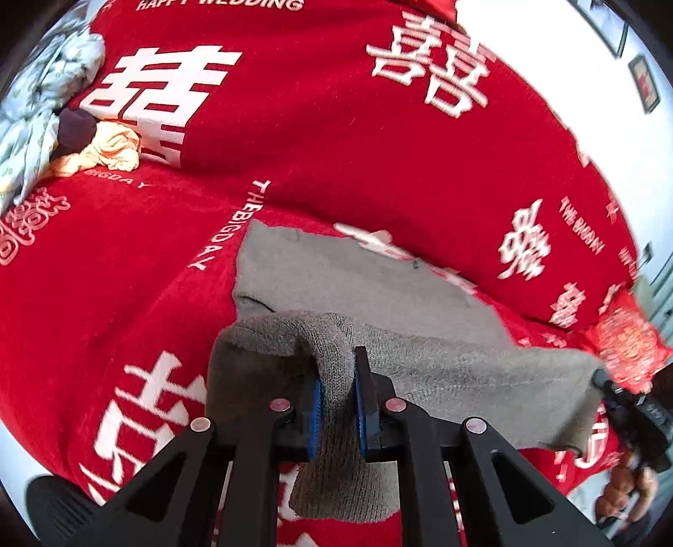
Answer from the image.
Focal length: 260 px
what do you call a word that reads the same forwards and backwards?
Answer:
It's called a palindrome, like "level".
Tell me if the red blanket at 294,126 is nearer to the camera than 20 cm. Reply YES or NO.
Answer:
NO
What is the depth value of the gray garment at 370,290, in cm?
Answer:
35.4
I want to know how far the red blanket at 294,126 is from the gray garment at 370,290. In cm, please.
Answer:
29.6
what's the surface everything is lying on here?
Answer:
red fabric cover with white characters
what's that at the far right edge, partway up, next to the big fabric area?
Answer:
It looks like a red patterned cushion.
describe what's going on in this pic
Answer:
A pair of black gripper jaws is at a gray piece of clothing spread on a red cover with white Chinese characters, while another gripper on the right holds the clothing's other end and more clothes sit in the upper left.
